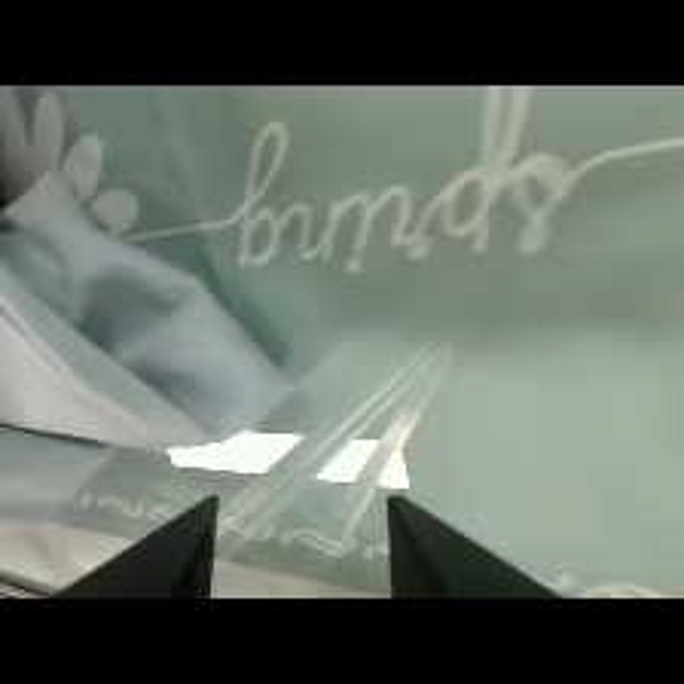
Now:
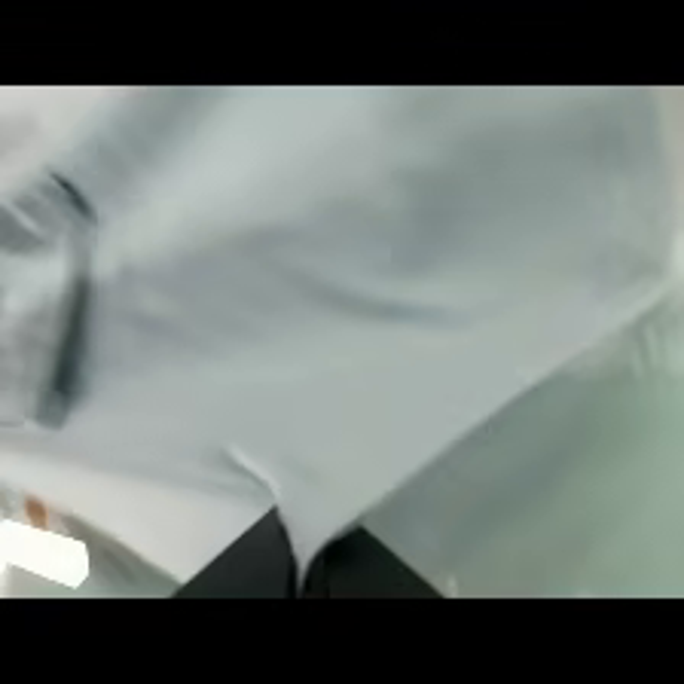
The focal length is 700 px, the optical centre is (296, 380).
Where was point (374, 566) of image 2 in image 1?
on the gripper
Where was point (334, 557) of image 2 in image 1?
on the gripper
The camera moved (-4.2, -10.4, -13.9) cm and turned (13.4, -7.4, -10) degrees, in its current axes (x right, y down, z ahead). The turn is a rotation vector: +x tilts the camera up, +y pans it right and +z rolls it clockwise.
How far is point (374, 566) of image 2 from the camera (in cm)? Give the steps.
In image 1: it moves with the camera, so can't triangulate
Depth by eye ≈ 14.4 cm
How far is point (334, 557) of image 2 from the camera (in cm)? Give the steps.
In image 1: it moves with the camera, so can't triangulate
Depth by eye ≈ 15.2 cm
